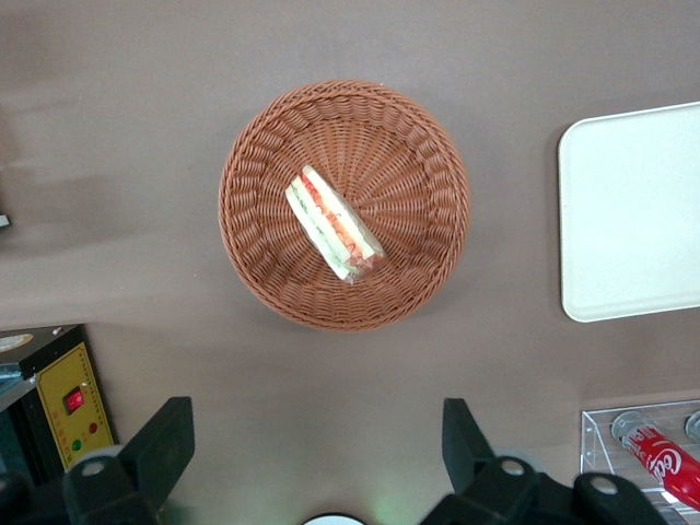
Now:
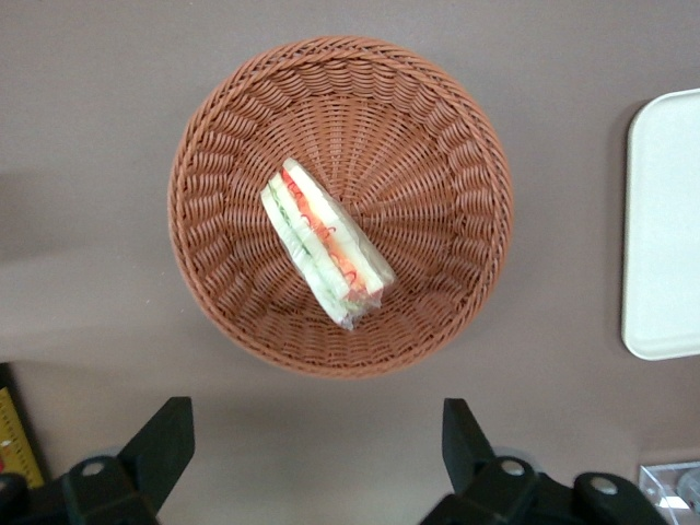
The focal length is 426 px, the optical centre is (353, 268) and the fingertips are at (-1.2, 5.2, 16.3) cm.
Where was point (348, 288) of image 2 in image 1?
[350, 254]
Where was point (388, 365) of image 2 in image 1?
[379, 321]
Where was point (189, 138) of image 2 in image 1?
[236, 150]
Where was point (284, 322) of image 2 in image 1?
[300, 289]
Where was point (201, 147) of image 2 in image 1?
[244, 156]
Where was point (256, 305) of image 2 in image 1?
[279, 276]
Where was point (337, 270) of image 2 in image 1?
[341, 243]
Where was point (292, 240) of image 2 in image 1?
[309, 223]
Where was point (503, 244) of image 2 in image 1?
[464, 229]
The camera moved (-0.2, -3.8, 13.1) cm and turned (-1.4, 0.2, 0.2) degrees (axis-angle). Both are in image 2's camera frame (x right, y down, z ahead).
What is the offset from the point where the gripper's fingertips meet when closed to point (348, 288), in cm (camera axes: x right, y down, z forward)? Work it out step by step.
Same point in image 1: (350, 254)
Lens distortion: small
Corrected for the turn = (350, 254) rotated by (1.4, -0.2, -0.2) degrees = (348, 244)
Shift in y = 244 - 288 = -44 px
Pixels from centre = 244 - 268 = -24 px
Depth = (focal length · move down - pixels from centre · move ahead) / shift = (426 · (-3.8) - (-24) · 13.1) / (-44) = (-1618.8 - (-314.4)) / (-44) = -1304.4 / (-44) = 29.6 cm
Right of the camera = (x - centre x) · depth / focal length = (348 - 353) · 29.6 / 426 = -0.3 cm
Down from the camera = (y - centre y) · depth / focal length = (288 - 268) · 29.6 / 426 = 1.4 cm
Offset = (right, down, depth) - fingertips = (-0.3, 1.4, 29.6) - (-1.2, 5.2, 16.3) = (0.9, -3.8, 13.3) cm
Is that point where the fingertips would close? no
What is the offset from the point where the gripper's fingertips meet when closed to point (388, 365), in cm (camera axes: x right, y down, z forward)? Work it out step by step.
Same point in image 1: (379, 321)
Lens distortion: small
Corrected for the turn = (379, 321) rotated by (1.4, -0.2, -0.2) degrees = (378, 310)
Shift in y = 310 - 365 = -55 px
Pixels from centre = 310 - 268 = 42 px
Depth = (focal length · move down - pixels from centre · move ahead) / shift = (426 · (-3.8) - 42 · 13.1) / (-55) = (-1618.8 - 550.2) / (-55) = -2169 / (-55) = 39.4 cm
Right of the camera = (x - centre x) · depth / focal length = (388 - 353) · 39.4 / 426 = 3.2 cm
Down from the camera = (y - centre y) · depth / focal length = (365 - 268) · 39.4 / 426 = 9.0 cm
Offset = (right, down, depth) - fingertips = (3.2, 9.0, 39.4) - (-1.2, 5.2, 16.3) = (4.4, 3.8, 23.1) cm
Is that point where the fingertips would close? no
